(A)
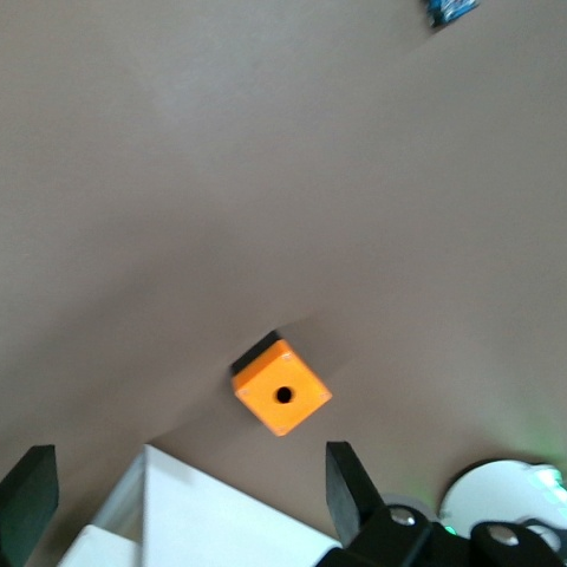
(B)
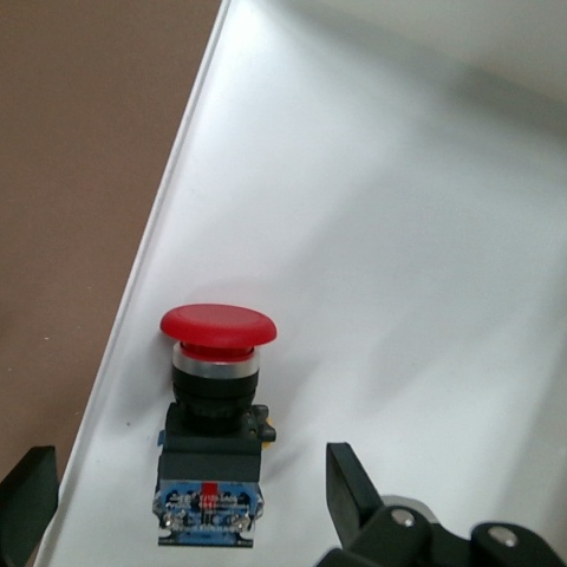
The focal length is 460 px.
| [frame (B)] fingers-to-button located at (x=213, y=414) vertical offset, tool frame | 1.8 cm up |
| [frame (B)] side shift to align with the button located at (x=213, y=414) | 0.8 cm to the right |
